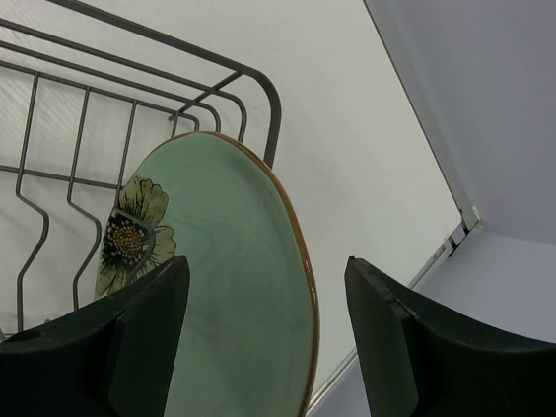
I wonder if the spot at (146, 138) is further away from the camera than the spot at (547, 74).
Answer:
nope
The spot at (228, 53) or the spot at (491, 84), which one's closer?
Answer:
spot at (228, 53)
Checking: how far is the spot at (127, 5) from my camera right now? Measure in m. Leave out the unit.
Answer:
0.271
Looking at this photo, what's the depth of the spot at (209, 69)? Measure in m. Leave out the unit.
Answer:
0.307
The spot at (551, 94) is less than 0.5 metres from camera, true?
Answer:
yep
